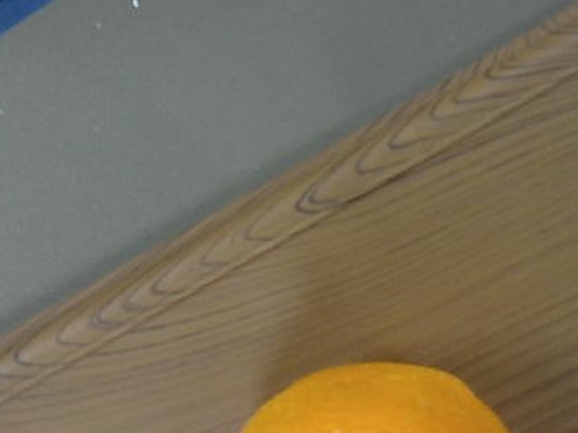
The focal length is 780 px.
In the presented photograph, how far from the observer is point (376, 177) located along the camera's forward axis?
19.0 centimetres

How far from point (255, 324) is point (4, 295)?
0.071 m

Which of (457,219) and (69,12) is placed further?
(69,12)

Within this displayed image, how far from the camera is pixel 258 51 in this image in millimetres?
204

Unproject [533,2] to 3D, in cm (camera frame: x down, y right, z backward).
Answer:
(-5.5, 6.3, -19.3)

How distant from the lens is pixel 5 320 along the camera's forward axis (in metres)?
0.222

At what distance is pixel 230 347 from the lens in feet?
0.657

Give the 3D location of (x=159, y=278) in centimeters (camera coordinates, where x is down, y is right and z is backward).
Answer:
(1.5, -3.2, -20.2)

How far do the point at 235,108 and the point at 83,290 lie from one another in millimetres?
61

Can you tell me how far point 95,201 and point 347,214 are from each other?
0.227 ft

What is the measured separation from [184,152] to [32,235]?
0.152ft

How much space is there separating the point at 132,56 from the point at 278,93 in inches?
1.57

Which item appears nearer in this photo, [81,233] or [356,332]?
[356,332]

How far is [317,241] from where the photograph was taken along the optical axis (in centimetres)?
19.4

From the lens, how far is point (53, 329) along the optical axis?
209 mm

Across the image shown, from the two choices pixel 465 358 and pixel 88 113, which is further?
pixel 88 113

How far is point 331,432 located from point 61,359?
8.4 centimetres

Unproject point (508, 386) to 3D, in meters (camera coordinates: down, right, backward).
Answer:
(0.042, 0.054, -0.191)

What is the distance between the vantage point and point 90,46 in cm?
21.1

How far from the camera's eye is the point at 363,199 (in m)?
0.191

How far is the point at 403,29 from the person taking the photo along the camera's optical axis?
198 millimetres
